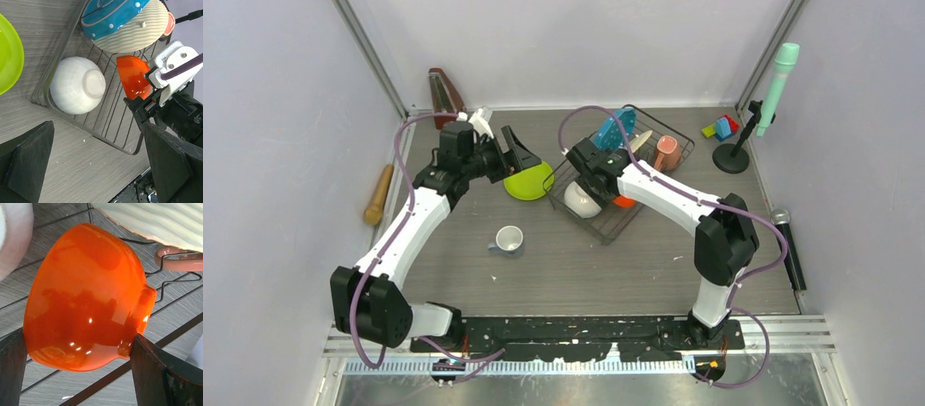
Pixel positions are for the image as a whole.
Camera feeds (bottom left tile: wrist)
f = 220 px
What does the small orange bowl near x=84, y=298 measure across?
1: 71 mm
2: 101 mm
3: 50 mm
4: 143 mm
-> 1
